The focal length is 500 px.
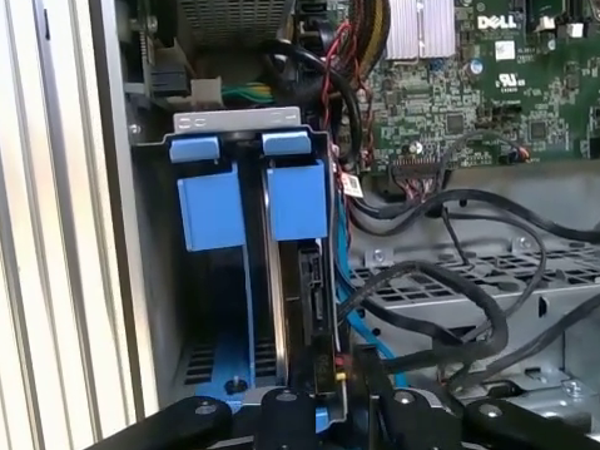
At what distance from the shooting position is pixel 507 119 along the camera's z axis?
1.082ft

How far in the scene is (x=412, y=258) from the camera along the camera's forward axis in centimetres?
34.6

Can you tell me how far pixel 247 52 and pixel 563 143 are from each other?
0.222m

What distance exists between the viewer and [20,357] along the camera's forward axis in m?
0.320

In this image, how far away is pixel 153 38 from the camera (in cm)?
19.0

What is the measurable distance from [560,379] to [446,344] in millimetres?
66

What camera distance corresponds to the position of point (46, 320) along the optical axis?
0.321 meters

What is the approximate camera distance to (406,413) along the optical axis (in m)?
0.105

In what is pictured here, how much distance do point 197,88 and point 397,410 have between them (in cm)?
16.2

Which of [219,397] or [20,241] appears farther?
[20,241]

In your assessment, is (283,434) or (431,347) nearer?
(283,434)

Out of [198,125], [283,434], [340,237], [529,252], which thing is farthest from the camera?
[529,252]

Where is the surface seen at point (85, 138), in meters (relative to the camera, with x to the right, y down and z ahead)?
(-0.138, -0.056, 0.316)

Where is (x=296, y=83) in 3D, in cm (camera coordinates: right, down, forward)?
(-0.2, -7.5, 26.0)

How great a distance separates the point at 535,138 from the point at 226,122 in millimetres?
248

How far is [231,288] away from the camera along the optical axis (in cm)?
32.6

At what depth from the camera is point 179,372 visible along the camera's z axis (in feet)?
0.780
